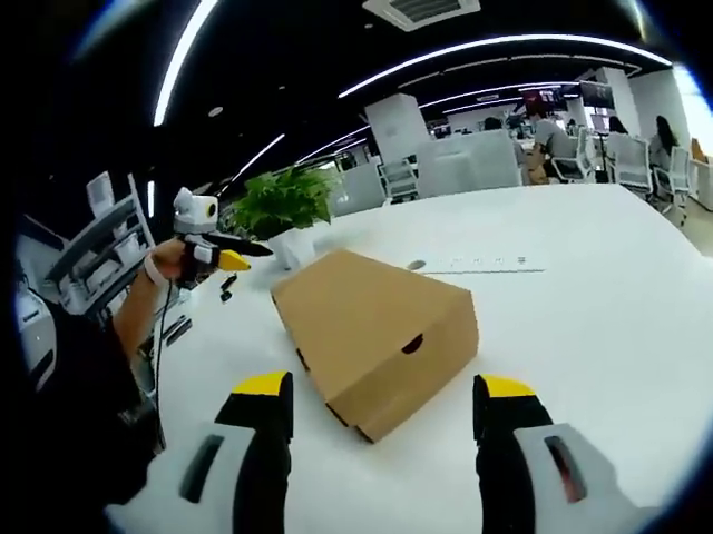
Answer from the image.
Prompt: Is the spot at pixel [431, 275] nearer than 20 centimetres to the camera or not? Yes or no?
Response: no

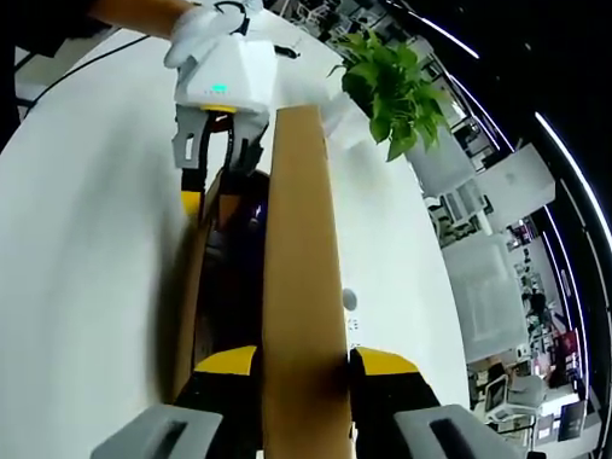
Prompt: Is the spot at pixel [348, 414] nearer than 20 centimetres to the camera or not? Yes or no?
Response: yes

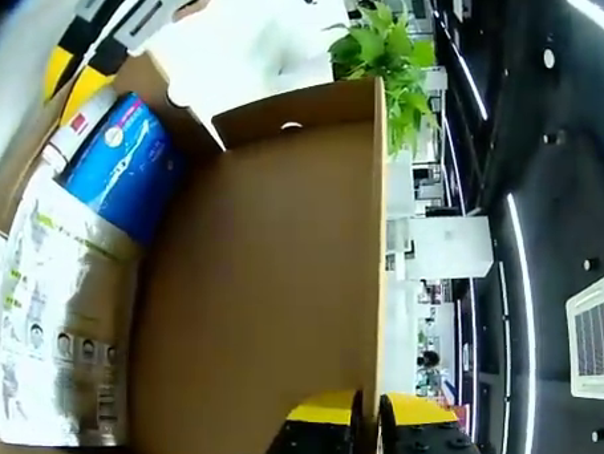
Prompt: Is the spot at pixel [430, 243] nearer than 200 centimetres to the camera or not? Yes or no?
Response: no

